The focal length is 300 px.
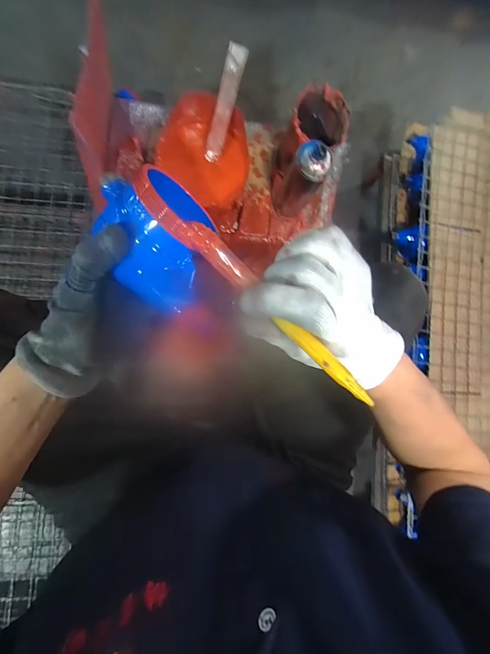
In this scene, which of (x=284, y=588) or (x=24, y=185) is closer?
(x=284, y=588)

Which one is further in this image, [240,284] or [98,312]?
[98,312]

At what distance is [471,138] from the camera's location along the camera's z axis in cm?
71.7

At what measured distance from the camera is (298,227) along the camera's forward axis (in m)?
0.630

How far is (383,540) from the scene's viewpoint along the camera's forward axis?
0.254 m

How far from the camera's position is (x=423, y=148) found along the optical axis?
2.253 ft

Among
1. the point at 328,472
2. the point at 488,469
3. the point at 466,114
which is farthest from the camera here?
the point at 466,114

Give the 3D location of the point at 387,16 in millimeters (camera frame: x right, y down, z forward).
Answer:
(475, -1033, 1009)

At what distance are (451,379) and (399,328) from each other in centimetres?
32.5

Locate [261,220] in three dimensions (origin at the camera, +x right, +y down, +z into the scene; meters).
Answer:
(0.033, -0.217, 0.617)

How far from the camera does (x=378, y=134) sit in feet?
3.070

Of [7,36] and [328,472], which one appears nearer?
[328,472]

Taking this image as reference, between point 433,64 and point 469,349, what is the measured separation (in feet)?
3.025

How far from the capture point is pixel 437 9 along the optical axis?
0.973 metres

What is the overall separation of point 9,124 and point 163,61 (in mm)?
450

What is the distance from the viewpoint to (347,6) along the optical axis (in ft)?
3.056

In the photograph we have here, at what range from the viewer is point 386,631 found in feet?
0.622

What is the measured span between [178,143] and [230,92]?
0.368 ft

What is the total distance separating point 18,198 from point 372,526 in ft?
2.825

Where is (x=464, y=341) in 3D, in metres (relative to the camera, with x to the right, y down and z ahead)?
(0.489, 0.032, 0.677)

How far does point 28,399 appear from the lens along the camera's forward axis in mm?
247

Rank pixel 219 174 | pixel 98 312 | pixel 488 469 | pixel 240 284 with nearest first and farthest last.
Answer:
pixel 240 284 < pixel 98 312 < pixel 488 469 < pixel 219 174

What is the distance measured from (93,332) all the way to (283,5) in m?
1.159
